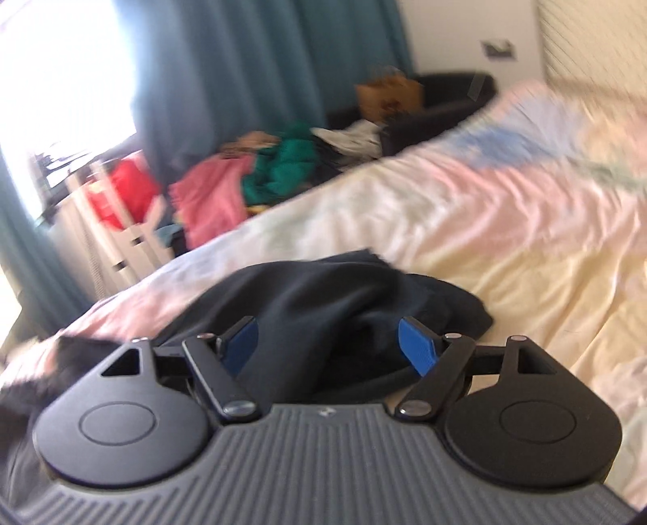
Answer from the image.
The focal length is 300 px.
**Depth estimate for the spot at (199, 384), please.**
roughly 67 millimeters

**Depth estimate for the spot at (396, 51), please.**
roughly 1325 millimeters

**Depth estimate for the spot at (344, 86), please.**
roughly 1318 millimeters

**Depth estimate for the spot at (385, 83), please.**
roughly 1252 millimeters

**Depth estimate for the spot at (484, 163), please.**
roughly 504 millimeters

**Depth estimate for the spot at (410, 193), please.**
roughly 472 millimeters

